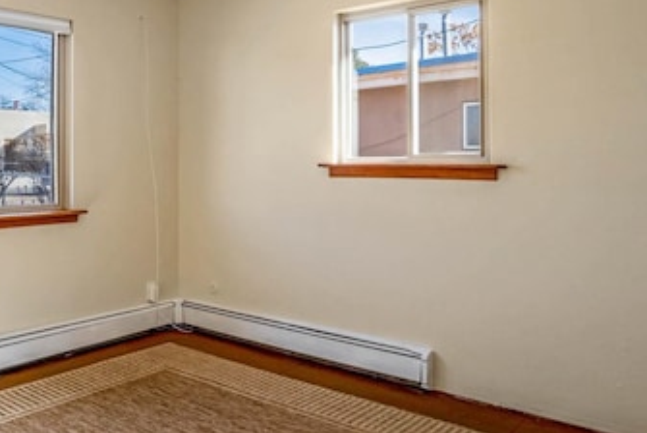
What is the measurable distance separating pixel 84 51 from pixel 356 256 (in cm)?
208

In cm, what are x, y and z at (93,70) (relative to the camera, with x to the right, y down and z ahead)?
(-145, -92, 365)

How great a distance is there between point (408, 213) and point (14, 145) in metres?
2.28

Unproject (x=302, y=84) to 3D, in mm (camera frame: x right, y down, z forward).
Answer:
(-137, -808, 3681)

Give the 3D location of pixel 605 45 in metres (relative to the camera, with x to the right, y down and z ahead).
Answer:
(1.19, -0.75, 2.80)

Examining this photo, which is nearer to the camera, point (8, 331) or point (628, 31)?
point (628, 31)

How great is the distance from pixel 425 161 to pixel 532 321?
0.92 m

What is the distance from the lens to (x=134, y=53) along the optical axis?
3.91 m

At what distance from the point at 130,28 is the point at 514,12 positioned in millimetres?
2368

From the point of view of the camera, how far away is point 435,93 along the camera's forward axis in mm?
3332

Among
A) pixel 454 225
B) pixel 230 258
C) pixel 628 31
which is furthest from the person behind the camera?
pixel 230 258

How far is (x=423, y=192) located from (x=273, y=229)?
3.45 feet

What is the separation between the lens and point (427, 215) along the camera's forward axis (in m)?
3.31

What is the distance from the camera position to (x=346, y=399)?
3.16 metres

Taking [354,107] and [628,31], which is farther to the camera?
[354,107]

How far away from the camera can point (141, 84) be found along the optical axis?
3.99 m

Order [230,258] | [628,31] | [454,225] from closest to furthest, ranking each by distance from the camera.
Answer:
1. [628,31]
2. [454,225]
3. [230,258]

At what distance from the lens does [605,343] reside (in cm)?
291

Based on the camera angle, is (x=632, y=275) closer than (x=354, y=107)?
Yes

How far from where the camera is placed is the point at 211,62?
407 cm

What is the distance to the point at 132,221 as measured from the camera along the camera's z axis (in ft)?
13.2

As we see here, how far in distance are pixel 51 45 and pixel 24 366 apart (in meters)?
1.90

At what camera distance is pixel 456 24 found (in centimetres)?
324
